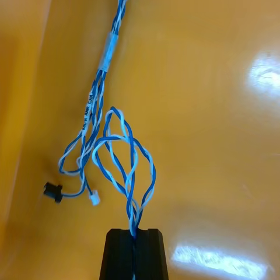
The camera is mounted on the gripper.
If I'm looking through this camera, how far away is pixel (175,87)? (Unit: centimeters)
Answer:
Close to 12.8 cm.
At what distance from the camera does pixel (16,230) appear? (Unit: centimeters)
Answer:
Roughly 15.6 cm from the viewpoint.
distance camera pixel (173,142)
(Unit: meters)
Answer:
Depth: 0.138 m.
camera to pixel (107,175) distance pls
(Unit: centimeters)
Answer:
I'd say 14.3 cm.
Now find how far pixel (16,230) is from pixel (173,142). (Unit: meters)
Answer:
About 0.120 m apart.
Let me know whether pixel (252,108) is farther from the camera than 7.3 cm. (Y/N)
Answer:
Y.
